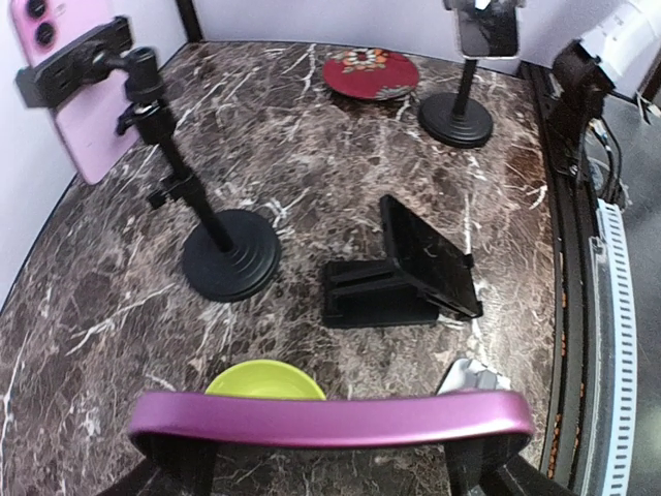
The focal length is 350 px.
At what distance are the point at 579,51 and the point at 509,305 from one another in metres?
0.35

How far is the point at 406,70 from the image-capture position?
0.52 meters

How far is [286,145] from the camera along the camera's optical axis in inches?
18.44

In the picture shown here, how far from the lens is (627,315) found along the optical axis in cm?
31.1

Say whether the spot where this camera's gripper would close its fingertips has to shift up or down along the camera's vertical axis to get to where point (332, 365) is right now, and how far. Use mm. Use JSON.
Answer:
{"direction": "down", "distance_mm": 56}

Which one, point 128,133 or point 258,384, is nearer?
point 128,133

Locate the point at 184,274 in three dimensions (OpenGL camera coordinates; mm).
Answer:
(-151, -27, -370)

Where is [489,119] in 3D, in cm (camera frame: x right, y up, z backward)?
(24.4, 18.9, -45.4)

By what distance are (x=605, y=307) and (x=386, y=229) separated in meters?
0.31

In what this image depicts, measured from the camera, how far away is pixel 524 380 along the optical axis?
299mm

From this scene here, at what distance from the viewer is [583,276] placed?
1.141ft

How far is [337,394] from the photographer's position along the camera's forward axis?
0.31 m

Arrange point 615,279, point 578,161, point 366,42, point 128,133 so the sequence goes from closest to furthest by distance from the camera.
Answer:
1. point 128,133
2. point 615,279
3. point 578,161
4. point 366,42

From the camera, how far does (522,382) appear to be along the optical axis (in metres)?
0.30

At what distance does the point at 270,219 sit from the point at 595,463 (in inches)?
18.04

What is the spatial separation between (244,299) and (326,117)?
0.948 feet

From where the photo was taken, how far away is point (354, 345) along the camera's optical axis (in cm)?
33.3

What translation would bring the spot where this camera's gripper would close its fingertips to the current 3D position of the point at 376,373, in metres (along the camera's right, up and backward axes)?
(0.049, -0.063, -0.226)

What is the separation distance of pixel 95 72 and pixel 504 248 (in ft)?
1.36

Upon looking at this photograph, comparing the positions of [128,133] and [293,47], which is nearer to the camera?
[128,133]

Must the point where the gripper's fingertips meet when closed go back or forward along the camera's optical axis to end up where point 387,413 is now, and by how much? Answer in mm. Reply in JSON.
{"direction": "back", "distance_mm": 47}

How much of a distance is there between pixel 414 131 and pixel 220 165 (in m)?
0.27

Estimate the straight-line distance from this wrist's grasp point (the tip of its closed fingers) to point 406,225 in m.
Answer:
0.20

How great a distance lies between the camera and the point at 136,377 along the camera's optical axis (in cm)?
32.6

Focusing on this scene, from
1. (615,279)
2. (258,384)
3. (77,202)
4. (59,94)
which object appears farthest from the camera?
(77,202)

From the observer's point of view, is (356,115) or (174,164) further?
(356,115)

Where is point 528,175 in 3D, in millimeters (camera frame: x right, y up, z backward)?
(281, 101, -421)
